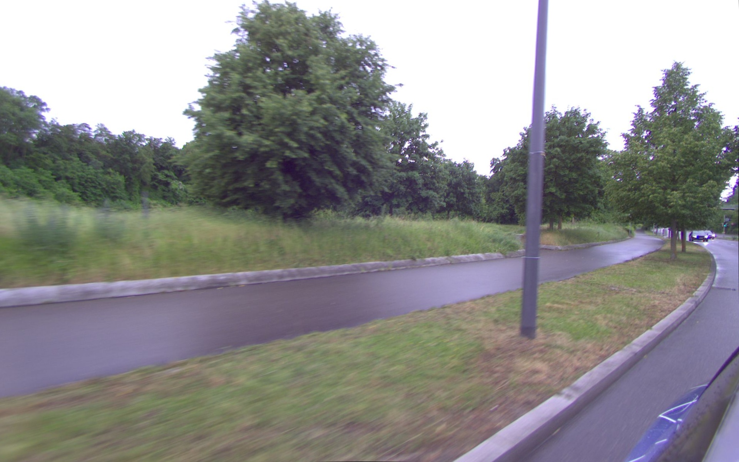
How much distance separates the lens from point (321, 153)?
35.2 ft

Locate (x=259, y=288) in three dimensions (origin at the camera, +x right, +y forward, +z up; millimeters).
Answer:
(-1997, 7274, -1142)

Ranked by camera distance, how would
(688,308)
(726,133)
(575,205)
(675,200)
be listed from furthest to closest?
(575,205)
(726,133)
(675,200)
(688,308)

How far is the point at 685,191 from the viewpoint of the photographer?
49.2ft

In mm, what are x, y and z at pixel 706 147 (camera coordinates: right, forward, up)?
(13912, 15543, 3084)

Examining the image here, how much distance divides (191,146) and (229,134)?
3.40 feet

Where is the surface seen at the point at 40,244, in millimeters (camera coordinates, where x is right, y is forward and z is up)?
(-5533, 6516, -290)

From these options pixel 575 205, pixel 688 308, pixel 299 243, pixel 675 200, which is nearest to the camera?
pixel 688 308

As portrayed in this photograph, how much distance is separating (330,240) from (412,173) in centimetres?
1724

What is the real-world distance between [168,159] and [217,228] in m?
3.86

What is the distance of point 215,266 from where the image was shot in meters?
7.79

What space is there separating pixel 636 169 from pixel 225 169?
17.2 m

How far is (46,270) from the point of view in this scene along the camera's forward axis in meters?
6.10

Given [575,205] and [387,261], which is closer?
[387,261]

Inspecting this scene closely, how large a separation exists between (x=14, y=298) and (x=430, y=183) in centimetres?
2445

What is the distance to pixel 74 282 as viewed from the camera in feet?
20.3

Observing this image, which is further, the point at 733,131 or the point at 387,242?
the point at 733,131

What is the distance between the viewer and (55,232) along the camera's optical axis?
6.70 m

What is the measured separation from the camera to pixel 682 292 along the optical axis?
27.9 ft

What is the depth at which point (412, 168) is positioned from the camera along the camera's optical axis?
27.7m

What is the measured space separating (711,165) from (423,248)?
1273 cm

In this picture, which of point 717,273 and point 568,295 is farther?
point 717,273

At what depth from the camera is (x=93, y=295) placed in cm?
608
